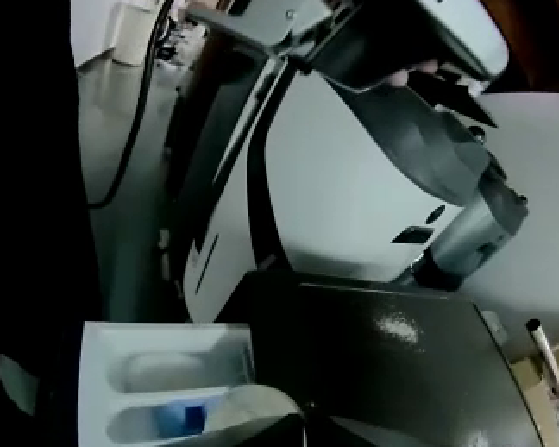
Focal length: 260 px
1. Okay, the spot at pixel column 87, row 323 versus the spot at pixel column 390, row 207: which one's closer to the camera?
The spot at pixel column 87, row 323.
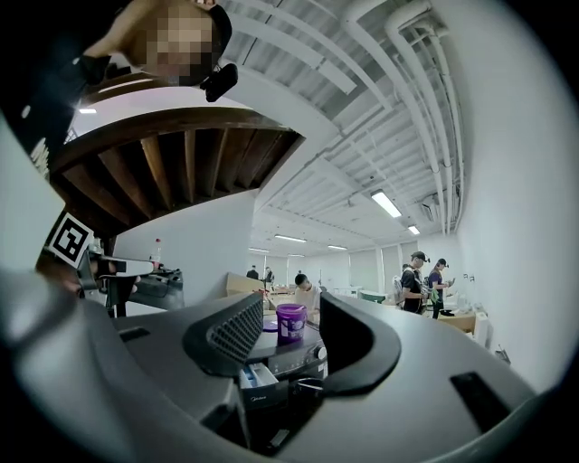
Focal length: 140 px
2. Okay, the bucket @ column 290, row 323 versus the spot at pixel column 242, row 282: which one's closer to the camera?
The bucket @ column 290, row 323.
